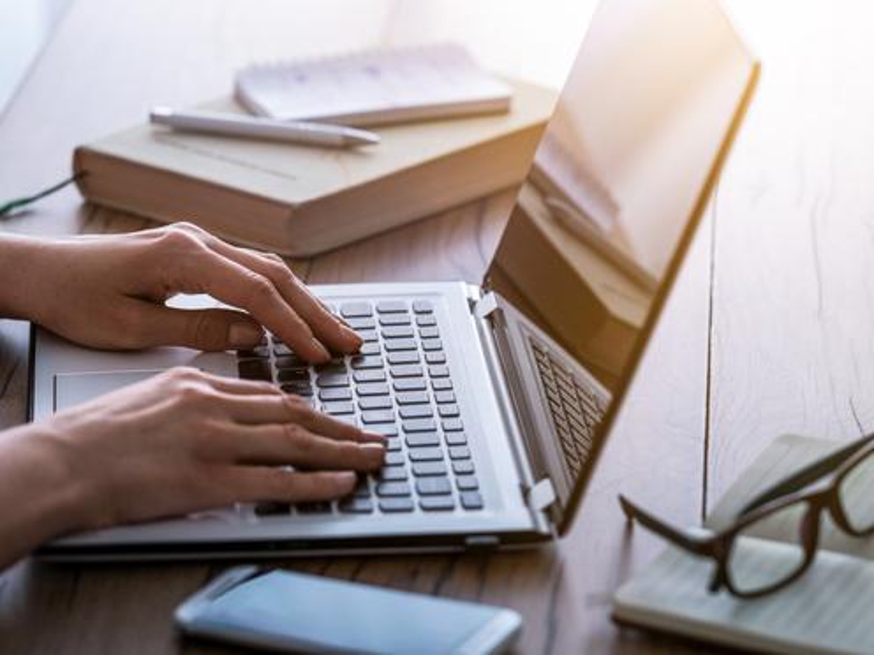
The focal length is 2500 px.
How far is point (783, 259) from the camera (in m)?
1.314
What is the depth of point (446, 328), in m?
1.194
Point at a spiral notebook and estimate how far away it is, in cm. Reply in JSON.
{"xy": [374, 87], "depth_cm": 141.3}
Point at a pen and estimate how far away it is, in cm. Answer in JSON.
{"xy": [261, 127], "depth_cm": 135.2}
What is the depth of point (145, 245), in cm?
116.5
